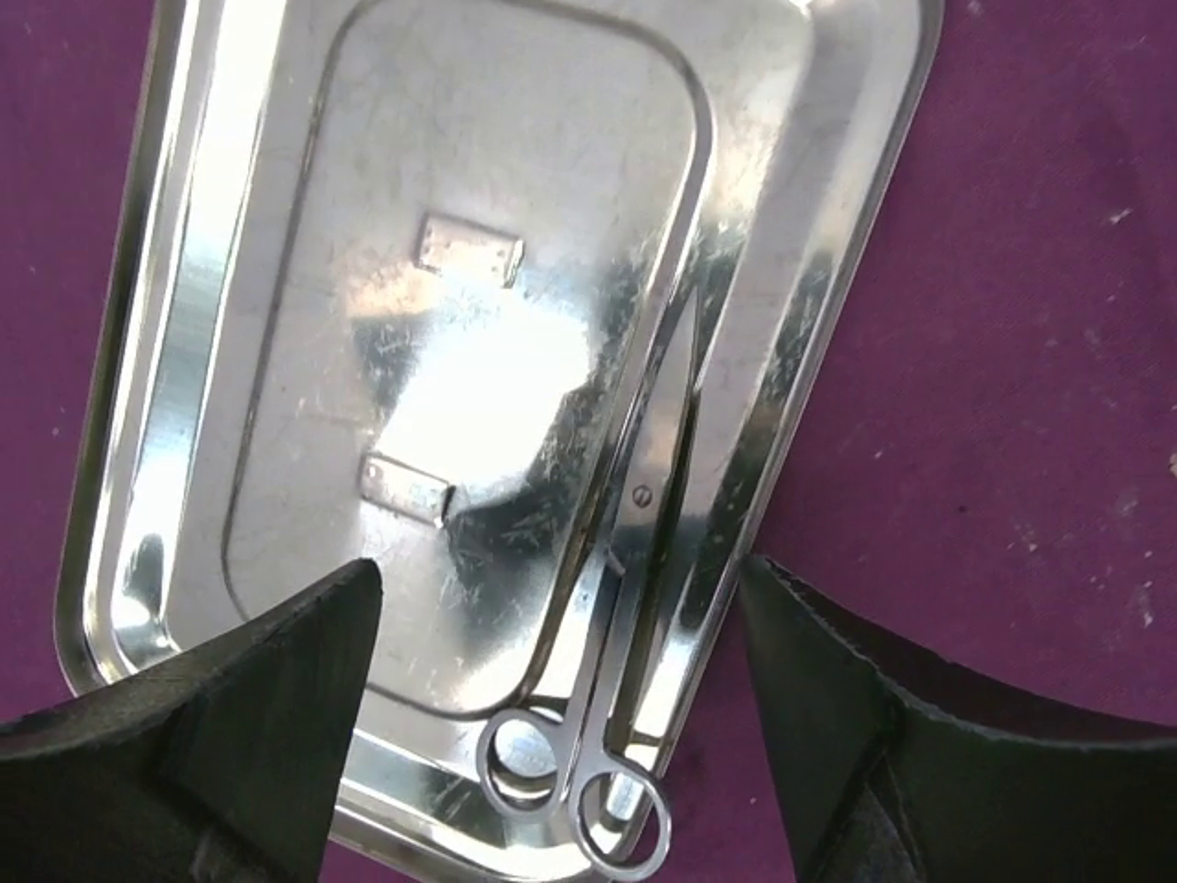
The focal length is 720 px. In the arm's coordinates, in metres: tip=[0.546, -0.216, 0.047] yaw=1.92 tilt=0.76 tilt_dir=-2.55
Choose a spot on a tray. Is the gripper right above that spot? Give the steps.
Tray: at (418, 219)
Where the gripper would land: (586, 539)
Gap right in the image ≈ -0.040 m
Gap up in the image ≈ 0.074 m
Image right, in the arm's axes = (cos(yaw), sin(yaw)) = (cos(1.92), sin(1.92)) = (-0.342, 0.940)
Image up, in the arm's axes = (-sin(yaw), cos(yaw)) = (-0.940, -0.342)
Move = gap right × image right + gap up × image up = -0.040 × (-0.342, 0.940) + 0.074 × (-0.940, -0.342) = (-0.056, -0.063) m
New position = tip + move = (0.546, -0.216) + (-0.056, -0.063) = (0.490, -0.279) m
Distance to move = √((-0.056)² + (-0.063)²) = 0.084 m
Lined up (within 0.02 m)? 0.084 ≥ 0.02, so no
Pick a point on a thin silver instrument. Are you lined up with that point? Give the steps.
Thin silver instrument: at (639, 506)
Where the gripper would land: (586, 539)
Gap right in the image ≈ 0.013 m
Gap up in the image ≈ 0.008 m
Image right, in the arm's axes = (cos(yaw), sin(yaw)) = (cos(1.92), sin(1.92)) = (-0.342, 0.940)
Image up, in the arm's axes = (-sin(yaw), cos(yaw)) = (-0.940, -0.342)
Move = gap right × image right + gap up × image up = 0.013 × (-0.342, 0.940) + 0.008 × (-0.940, -0.342) = (-0.012, 0.009) m
New position = tip + move = (0.546, -0.216) + (-0.012, 0.009) = (0.534, -0.207) m
Distance to move = √((-0.012)² + 0.009²) = 0.015 m
Lined up (within 0.02 m)? 0.015 < 0.02, so yes
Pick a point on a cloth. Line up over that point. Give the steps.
Cloth: at (979, 488)
Where the gripper would land: (586, 539)
Gap right in the image ≈ 0.086 m
Gap up in the image ≈ 0.015 m
Image right, in the arm's axes = (cos(yaw), sin(yaw)) = (cos(1.92), sin(1.92)) = (-0.342, 0.940)
Image up, in the arm's axes = (-sin(yaw), cos(yaw)) = (-0.940, -0.342)
Move = gap right × image right + gap up × image up = 0.086 × (-0.342, 0.940) + 0.015 × (-0.940, -0.342) = (-0.044, 0.076) m
New position = tip + move = (0.546, -0.216) + (-0.044, 0.076) = (0.502, -0.140) m
Distance to move = √((-0.044)² + 0.076²) = 0.088 m
Lined up before moving (within 0.02 m)? 0.088 ≥ 0.02, so no
